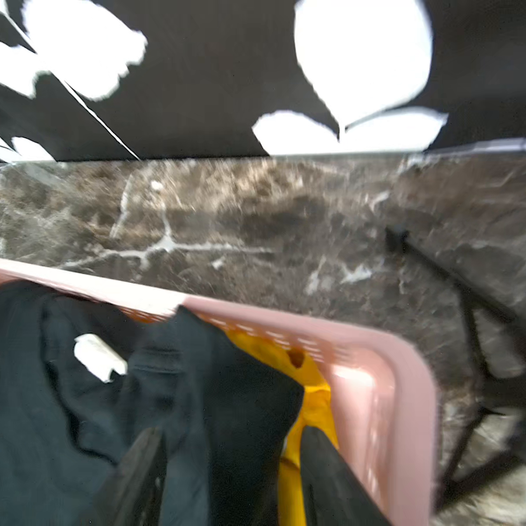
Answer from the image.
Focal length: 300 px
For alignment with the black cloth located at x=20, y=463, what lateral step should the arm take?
It comes to 12.6 cm left.

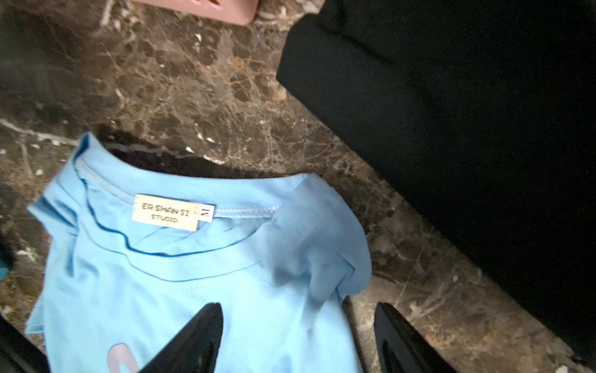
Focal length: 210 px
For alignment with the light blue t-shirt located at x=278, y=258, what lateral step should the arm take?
It comes to 1.1 cm left.

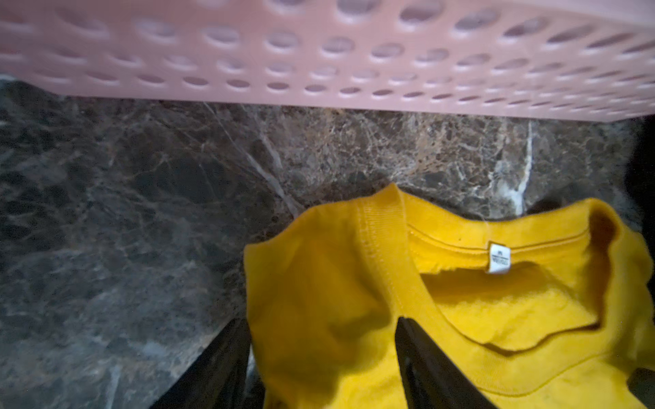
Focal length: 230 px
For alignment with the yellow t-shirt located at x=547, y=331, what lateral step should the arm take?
It comes to 13.9 cm right.

